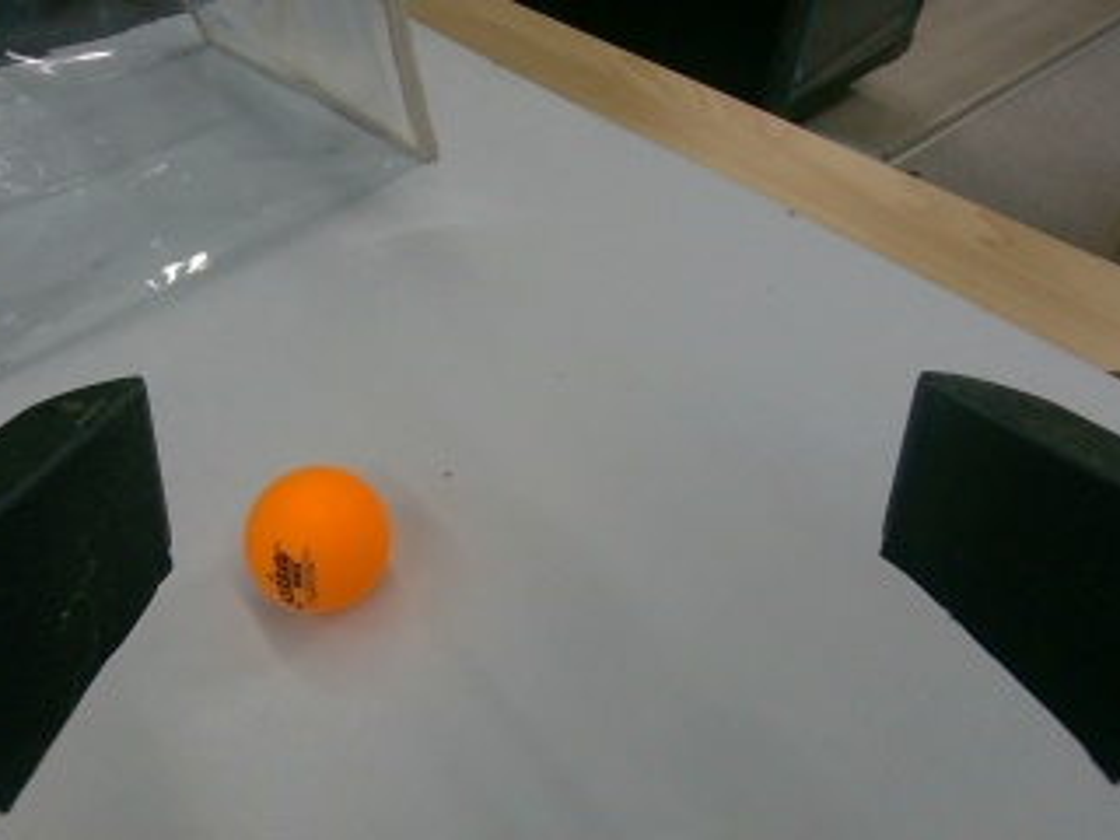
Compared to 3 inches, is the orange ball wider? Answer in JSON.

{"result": false}

